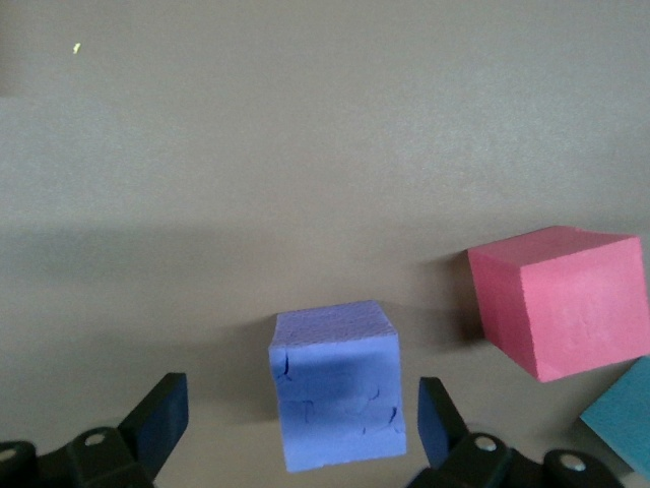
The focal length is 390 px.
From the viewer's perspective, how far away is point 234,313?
0.231 m

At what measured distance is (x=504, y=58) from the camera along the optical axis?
0.221 metres

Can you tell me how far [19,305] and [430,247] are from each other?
0.239 meters

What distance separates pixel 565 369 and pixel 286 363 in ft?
0.425

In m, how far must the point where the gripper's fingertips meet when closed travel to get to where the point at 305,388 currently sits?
0.014

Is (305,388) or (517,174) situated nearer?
(305,388)

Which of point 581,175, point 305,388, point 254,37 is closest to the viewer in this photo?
point 305,388

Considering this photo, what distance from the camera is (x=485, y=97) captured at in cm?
22.3

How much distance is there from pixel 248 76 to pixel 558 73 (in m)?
0.176

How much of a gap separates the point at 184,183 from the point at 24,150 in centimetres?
8.6

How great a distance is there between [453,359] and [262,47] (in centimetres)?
21.3

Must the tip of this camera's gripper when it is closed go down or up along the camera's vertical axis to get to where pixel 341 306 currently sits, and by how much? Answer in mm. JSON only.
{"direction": "up", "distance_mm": 29}

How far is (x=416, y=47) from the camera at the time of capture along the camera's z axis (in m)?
0.217

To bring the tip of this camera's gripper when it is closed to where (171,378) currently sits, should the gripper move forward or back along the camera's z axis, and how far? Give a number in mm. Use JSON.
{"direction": "back", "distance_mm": 21}

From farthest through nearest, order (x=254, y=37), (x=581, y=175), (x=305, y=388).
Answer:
(x=581, y=175) > (x=254, y=37) > (x=305, y=388)

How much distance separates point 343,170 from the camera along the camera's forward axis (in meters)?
0.224

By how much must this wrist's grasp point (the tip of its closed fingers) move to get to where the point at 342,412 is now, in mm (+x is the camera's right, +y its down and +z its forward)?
(17, 13, 16)

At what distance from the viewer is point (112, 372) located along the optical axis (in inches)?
9.09

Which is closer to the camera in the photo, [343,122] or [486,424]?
[343,122]

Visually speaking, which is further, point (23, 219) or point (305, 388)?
point (23, 219)

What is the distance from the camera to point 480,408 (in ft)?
0.816

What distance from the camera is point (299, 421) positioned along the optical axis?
179mm

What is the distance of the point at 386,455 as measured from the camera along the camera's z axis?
18.4 cm

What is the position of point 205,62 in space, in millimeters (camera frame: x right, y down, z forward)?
(-66, -100, 211)

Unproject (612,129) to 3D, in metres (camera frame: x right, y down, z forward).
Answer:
(0.168, -0.070, 0.230)

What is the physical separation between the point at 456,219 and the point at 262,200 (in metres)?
0.113

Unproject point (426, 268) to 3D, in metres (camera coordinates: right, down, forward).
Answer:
(0.058, 0.012, 0.234)
